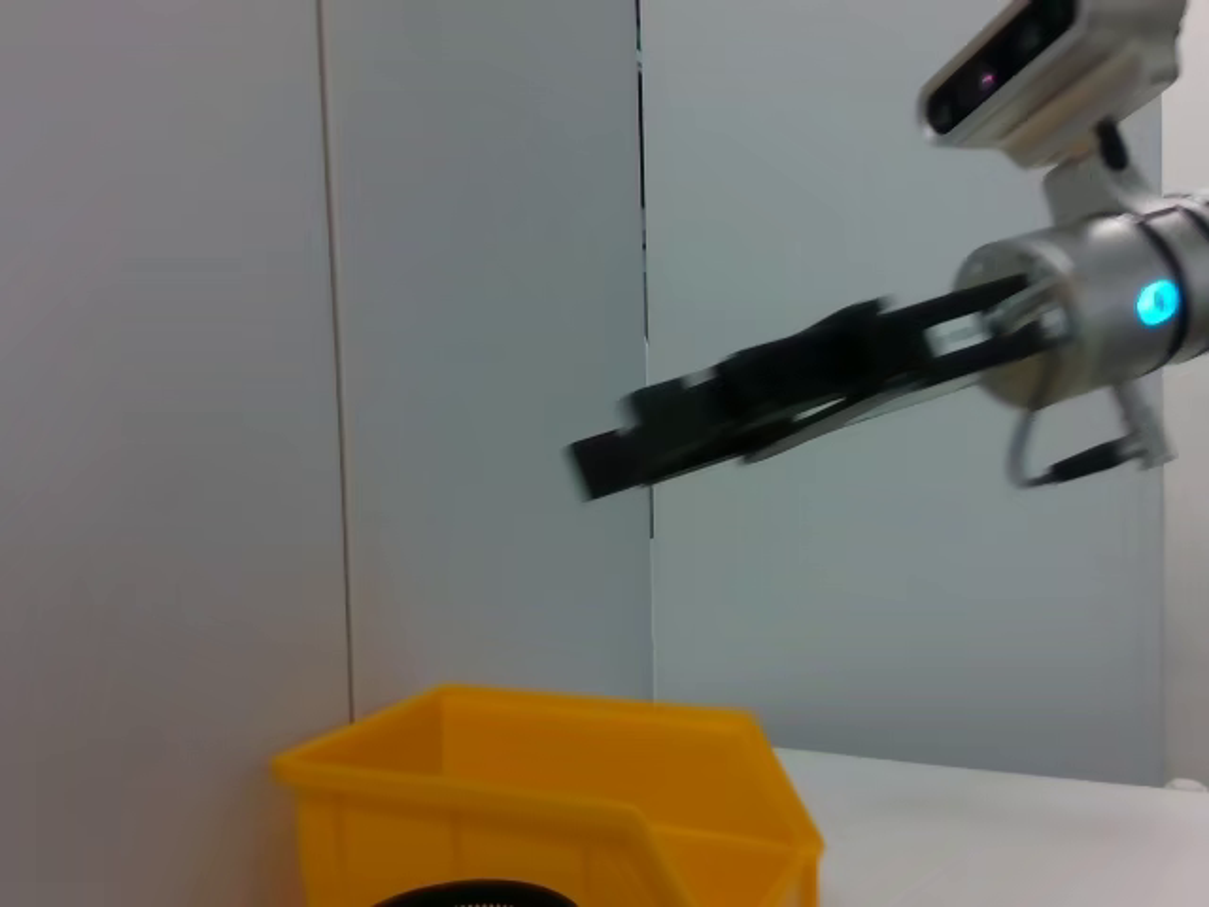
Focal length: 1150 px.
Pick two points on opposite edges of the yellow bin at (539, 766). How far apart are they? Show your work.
True size ≈ 23.5 cm
Opposite edges: (297, 797), (796, 797)
Apparent size = 796 - 297 = 499 px
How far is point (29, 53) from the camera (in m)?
0.44
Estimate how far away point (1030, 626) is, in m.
0.88
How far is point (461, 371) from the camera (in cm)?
69.9
